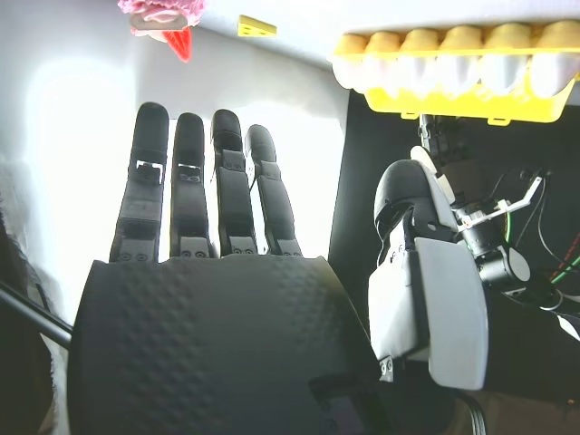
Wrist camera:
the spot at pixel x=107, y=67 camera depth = 330 millimetres
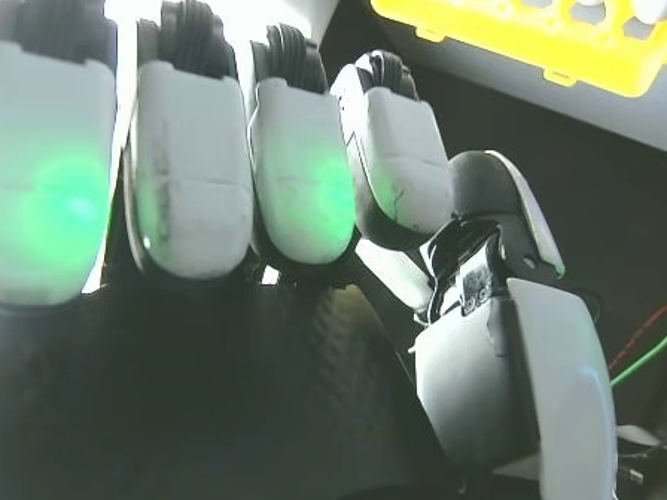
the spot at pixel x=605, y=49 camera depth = 403 millimetres
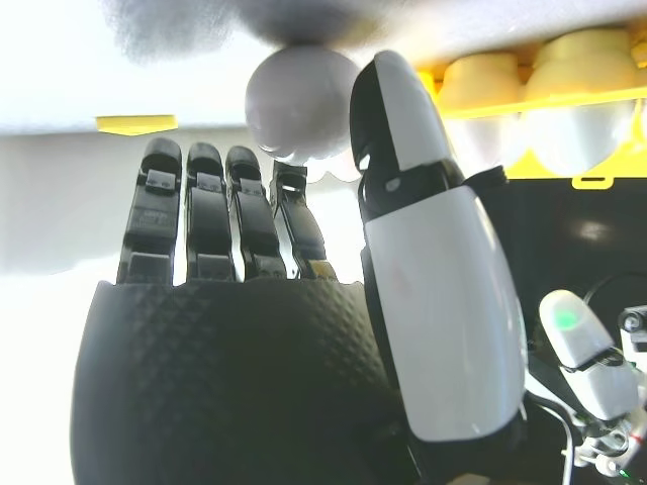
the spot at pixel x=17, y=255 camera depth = 278 millimetres
